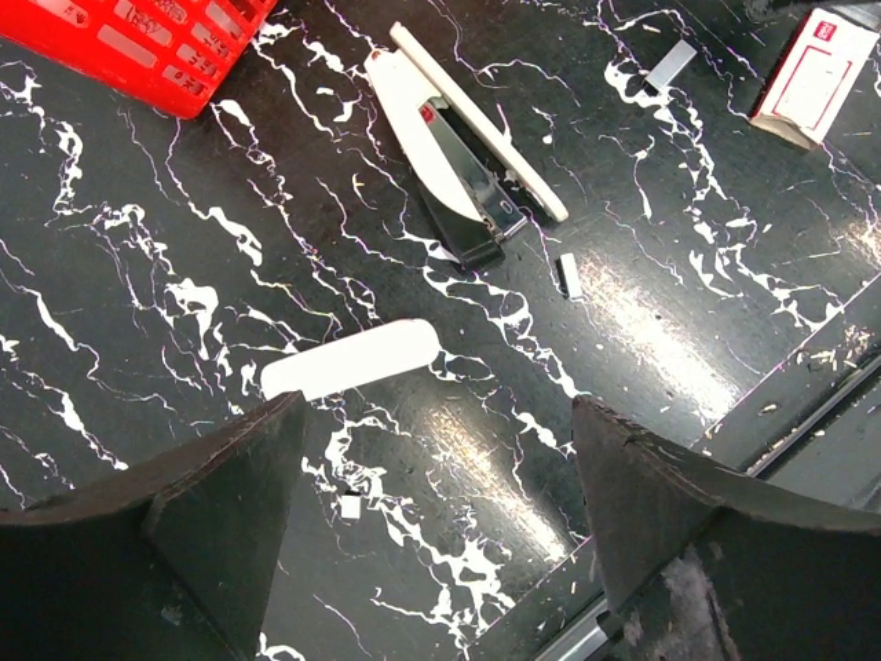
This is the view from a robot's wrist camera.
Centering the tool tip on the stapler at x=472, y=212 calls for a sideways translation of 1.9 cm right.
Looking through the camera, the red-and-white box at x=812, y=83 is about 30.5 cm away.
Compared with the jaws, the red-and-white box is off to the right.
The fingertips would draw level with the stapler after a forward move of 17.7 cm.
